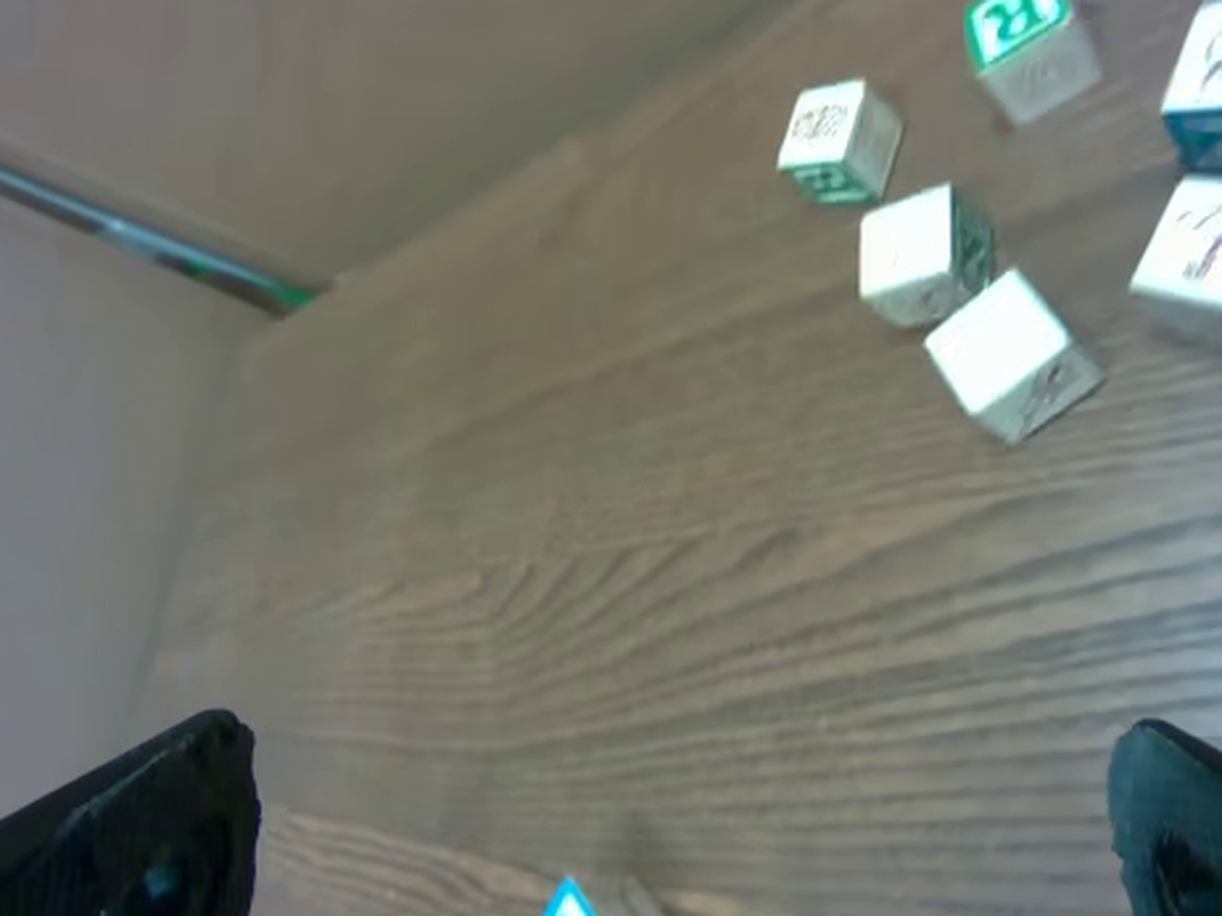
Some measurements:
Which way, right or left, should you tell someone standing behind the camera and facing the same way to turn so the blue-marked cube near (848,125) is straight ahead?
right

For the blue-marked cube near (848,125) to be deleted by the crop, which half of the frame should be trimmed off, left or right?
right

